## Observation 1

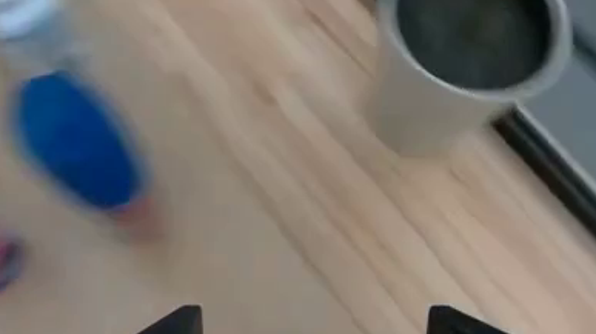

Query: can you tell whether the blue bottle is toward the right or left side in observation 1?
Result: left
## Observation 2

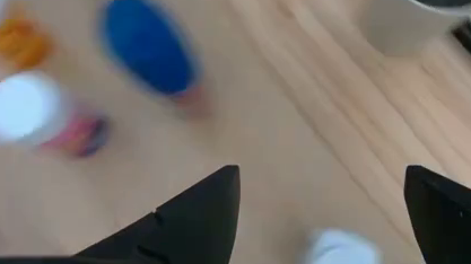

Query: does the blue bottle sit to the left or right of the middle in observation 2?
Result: left
